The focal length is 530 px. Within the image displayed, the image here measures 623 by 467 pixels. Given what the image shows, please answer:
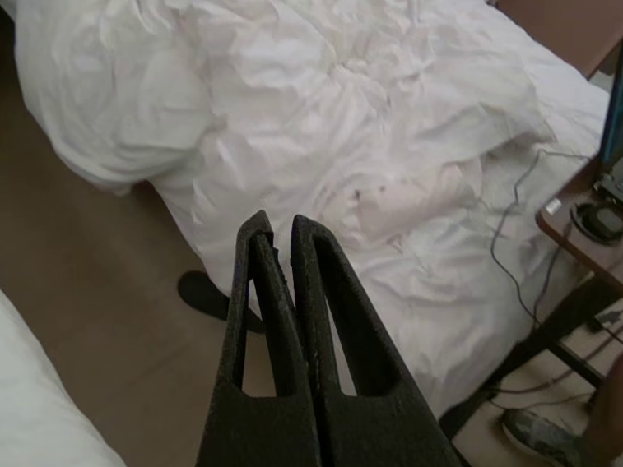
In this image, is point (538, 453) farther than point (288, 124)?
Yes

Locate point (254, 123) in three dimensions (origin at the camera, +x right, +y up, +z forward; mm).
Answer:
(-100, 188, 912)

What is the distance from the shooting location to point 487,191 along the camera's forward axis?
1119 mm

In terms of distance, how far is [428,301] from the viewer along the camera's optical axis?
92.3cm

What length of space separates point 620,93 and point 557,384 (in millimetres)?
1038

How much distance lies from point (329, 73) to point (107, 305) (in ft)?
2.674

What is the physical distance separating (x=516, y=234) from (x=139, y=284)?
3.075 feet

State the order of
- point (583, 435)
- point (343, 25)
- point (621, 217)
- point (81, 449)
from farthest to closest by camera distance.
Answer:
1. point (583, 435)
2. point (343, 25)
3. point (621, 217)
4. point (81, 449)

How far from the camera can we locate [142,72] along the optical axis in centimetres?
103.5

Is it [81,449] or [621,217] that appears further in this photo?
[621,217]

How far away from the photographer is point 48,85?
112.7 centimetres

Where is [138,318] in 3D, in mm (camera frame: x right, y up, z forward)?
(-458, -224, 1352)

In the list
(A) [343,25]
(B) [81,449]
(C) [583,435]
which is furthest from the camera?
(C) [583,435]

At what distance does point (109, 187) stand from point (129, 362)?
0.439 metres

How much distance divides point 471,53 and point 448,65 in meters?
0.083

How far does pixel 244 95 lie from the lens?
92.6 cm

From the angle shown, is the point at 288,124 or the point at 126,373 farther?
the point at 126,373

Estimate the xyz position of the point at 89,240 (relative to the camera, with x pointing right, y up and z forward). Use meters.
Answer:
(-0.632, -0.019, 1.445)

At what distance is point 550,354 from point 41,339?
147.8 cm

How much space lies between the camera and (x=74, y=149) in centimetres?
116.7

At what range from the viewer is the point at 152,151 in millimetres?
1051

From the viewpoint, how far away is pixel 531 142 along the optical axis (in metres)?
1.250

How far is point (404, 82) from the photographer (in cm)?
114.5
